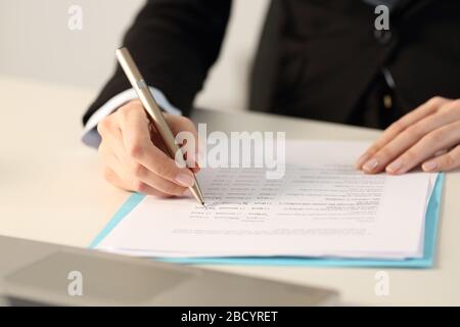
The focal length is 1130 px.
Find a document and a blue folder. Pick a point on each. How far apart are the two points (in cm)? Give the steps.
Document: pixel (284, 212), depth ≈ 74.6 cm
Blue folder: pixel (299, 260), depth ≈ 69.3 cm
Difference across the image ≈ 2.8 cm
Depth difference = 74.6 − 69.3 = 5.3 cm
Distance = √(difference across the image² + depth difference²) = √(2.8² + 5.3²) = 6.0 cm
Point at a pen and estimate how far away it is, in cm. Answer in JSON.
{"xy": [154, 112], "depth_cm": 79.5}
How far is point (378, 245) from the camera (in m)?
0.69
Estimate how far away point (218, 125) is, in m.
0.96
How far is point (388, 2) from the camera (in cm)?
104.2
